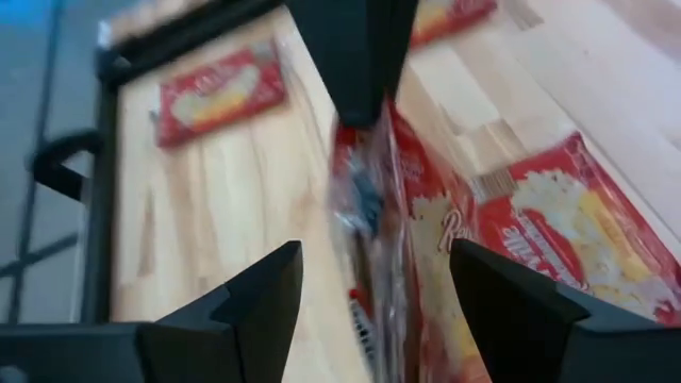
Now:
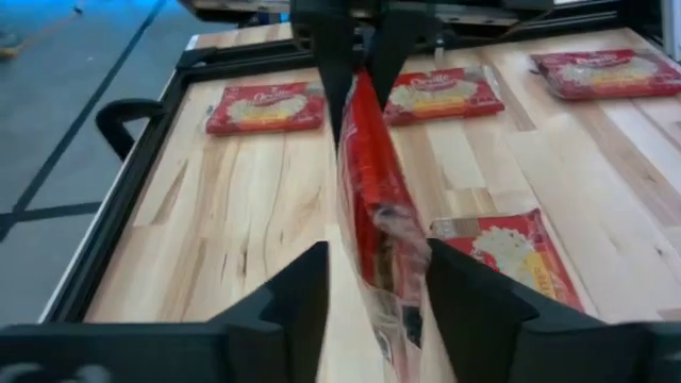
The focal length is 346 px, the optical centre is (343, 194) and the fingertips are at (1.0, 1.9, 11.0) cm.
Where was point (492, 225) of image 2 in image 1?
[526, 170]
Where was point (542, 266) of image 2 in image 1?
[602, 207]
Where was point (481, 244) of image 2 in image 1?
[520, 200]
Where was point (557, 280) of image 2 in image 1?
[624, 220]
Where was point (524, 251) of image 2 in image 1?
[574, 195]
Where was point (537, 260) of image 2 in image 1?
[594, 201]
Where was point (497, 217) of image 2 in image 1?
[530, 159]
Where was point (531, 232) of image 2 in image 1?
[578, 167]
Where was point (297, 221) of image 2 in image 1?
[296, 226]
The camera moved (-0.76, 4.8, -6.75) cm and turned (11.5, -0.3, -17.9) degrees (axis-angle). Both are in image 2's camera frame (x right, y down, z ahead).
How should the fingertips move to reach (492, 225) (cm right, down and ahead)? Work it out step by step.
Same point in image 1: (526, 170)
Lens distortion: small
With the camera's turn undone = (526, 170) rotated by (-11.5, 0.3, 17.9) degrees = (520, 298)
Parallax in y = 298 - 225 = 73 px
Pixels from centre = 298 - 194 = 104 px
Depth = (focal length * move down - pixels from centre * move ahead) / parallax = (346 * 4.8 - 104 * (-6.75)) / 73 = (1660.8 - (-702)) / 73 = 2362.8 / 73 = 32.4 cm
Right of the camera = (x - centre x) * depth / focal length = (492 - 343) * 32.4 / 346 = 14.0 cm
Down from the camera = (y - centre y) * depth / focal length = (225 - 194) * 32.4 / 346 = 2.9 cm
Offset = (right, down, depth) - fingertips = (14.0, 2.9, 32.4) - (1.0, 1.9, 11.0) = (13.0, 1.0, 21.4) cm
Would the fingertips close on that exact spot? no
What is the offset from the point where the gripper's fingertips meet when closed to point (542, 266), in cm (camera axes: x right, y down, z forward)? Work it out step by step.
Same point in image 1: (602, 207)
Lens distortion: small
With the camera's turn undone = (602, 207) rotated by (-11.5, 0.3, 17.9) degrees = (590, 362)
Parallax in y = 362 - 266 = 96 px
Pixels from centre = 362 - 194 = 168 px
Depth = (focal length * move down - pixels from centre * move ahead) / parallax = (346 * 4.8 - 168 * (-6.75)) / 96 = (1660.8 - (-1134)) / 96 = 2794.8 / 96 = 29.1 cm
Right of the camera: about 16.9 cm
Down from the camera: about 6.1 cm
Offset = (right, down, depth) - fingertips = (16.9, 6.1, 29.1) - (1.0, 1.9, 11.0) = (15.9, 4.2, 18.1) cm
Would the fingertips close on that exact spot? no
